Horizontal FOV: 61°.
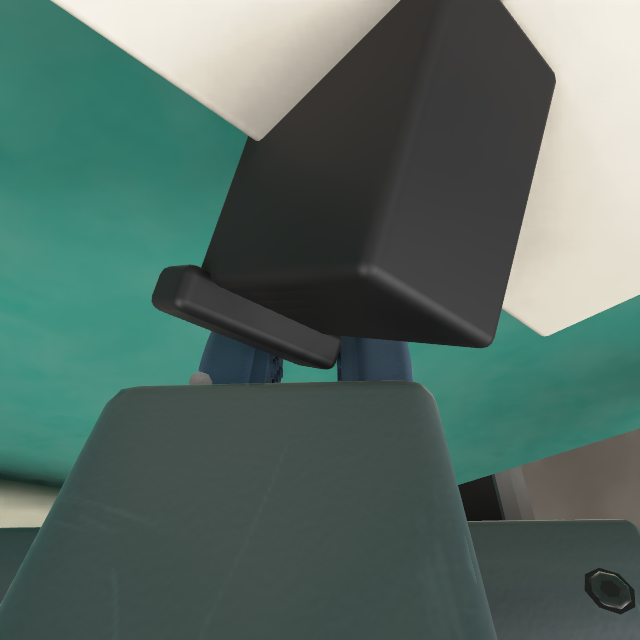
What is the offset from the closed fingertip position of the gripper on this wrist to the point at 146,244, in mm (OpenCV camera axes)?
(-67, -11, 48)

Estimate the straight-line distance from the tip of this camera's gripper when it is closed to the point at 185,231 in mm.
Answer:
68

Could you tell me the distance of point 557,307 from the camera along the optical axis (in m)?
0.141

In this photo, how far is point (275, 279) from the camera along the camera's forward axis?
7.4 centimetres

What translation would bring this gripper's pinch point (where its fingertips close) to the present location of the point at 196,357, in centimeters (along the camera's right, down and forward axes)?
(-6.5, 3.9, 12.4)

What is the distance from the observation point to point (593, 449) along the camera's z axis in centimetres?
157.6

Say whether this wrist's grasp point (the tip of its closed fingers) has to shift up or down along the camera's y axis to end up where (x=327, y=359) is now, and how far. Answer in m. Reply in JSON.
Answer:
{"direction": "down", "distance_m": 0.026}

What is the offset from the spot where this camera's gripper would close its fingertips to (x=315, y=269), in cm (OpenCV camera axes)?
(0.1, 1.3, -10.1)

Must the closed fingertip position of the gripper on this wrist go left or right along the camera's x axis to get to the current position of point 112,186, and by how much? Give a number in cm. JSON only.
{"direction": "left", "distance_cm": 7.1}

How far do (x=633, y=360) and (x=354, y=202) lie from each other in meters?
0.325

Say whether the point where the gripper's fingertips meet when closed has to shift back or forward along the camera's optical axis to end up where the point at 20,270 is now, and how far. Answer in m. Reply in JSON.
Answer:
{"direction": "forward", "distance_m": 0.056}

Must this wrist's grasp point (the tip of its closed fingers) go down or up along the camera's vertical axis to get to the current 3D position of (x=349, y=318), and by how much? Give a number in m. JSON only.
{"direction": "down", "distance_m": 0.019}

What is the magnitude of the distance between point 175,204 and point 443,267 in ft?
0.498

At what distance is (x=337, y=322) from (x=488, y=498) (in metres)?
1.019

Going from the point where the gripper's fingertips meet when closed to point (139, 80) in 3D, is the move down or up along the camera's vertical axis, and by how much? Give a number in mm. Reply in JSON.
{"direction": "up", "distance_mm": 51}

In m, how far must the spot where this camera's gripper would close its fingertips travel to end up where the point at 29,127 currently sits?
0.097

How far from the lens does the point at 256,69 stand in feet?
0.265

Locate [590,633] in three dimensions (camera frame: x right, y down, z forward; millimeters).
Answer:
(26, 30, 52)

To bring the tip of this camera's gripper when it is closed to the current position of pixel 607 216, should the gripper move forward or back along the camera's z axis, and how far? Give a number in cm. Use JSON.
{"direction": "back", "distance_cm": 5.5}

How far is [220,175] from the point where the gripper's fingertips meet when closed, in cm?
5.0
